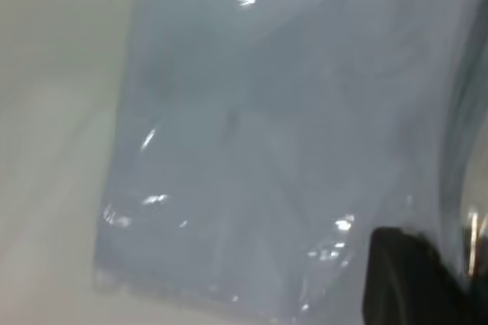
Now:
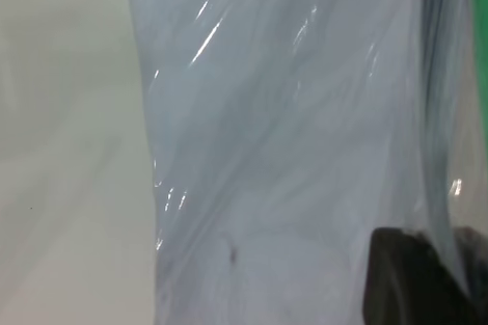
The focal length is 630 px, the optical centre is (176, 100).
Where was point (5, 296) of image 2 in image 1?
out of view
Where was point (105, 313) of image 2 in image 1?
[96, 286]
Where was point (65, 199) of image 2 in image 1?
[46, 159]
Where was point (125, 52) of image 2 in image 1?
out of view
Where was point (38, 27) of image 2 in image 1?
out of view
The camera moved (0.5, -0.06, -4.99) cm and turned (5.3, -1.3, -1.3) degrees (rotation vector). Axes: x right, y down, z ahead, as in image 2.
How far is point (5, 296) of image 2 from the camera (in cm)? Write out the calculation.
In image 1: out of view, so can't triangulate
Depth by eye: about 35.7 cm
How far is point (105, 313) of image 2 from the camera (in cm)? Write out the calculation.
In image 1: (96, 286)
Lens distortion: small
Corrected for the turn = (96, 286) rotated by (-5.3, 1.3, 1.3) degrees = (103, 349)
Disparity in y = 349 - 313 = 36 px
Pixels from centre = 349 - 100 = 249 px
Depth = (focal length * move down - pixels from centre * move ahead) / disparity = (630 * (-0.06) - 249 * (-4.99)) / 36 = (-37.8 - (-1242.51)) / 36 = 1204.71 / 36 = 33.5 cm
